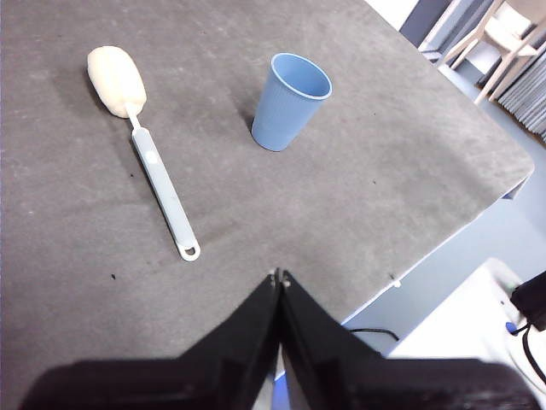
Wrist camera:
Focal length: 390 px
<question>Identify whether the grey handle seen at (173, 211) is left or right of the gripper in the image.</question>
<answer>left</answer>
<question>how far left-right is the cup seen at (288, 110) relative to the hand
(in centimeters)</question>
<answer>1.1 cm right</answer>
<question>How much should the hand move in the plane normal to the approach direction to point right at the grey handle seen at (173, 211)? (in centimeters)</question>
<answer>10.8 cm left, 7.2 cm down</answer>
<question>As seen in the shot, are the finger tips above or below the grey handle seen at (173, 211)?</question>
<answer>below</answer>
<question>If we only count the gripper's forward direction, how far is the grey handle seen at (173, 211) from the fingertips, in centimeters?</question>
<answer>25.2 cm</answer>
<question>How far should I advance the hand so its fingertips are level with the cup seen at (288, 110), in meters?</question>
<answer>0.359 m</answer>
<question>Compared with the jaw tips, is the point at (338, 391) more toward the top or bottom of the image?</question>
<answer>bottom</answer>
